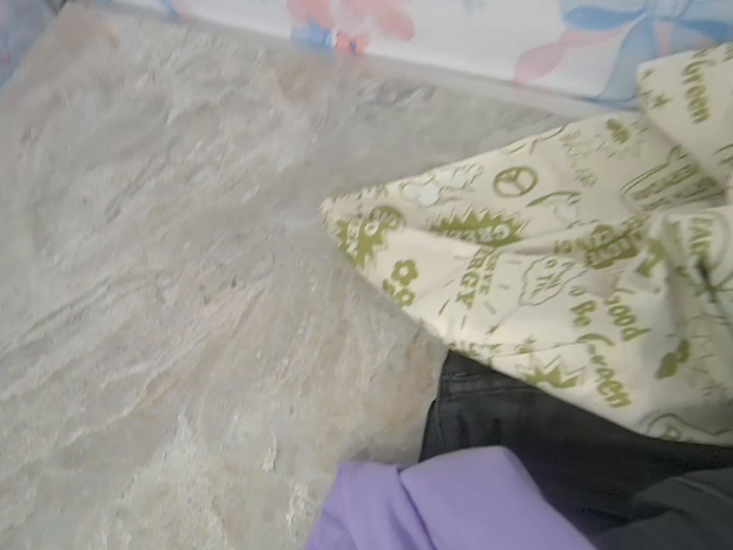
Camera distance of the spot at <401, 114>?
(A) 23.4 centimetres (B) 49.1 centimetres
(B)
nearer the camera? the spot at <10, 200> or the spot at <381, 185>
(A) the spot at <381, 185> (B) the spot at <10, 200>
(A)
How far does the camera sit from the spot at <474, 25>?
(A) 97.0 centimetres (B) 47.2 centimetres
(B)
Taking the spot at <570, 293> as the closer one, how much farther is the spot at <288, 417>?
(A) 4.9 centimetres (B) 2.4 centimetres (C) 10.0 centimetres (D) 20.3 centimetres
(C)
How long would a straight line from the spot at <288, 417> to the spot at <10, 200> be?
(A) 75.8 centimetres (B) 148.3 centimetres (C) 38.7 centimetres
(C)
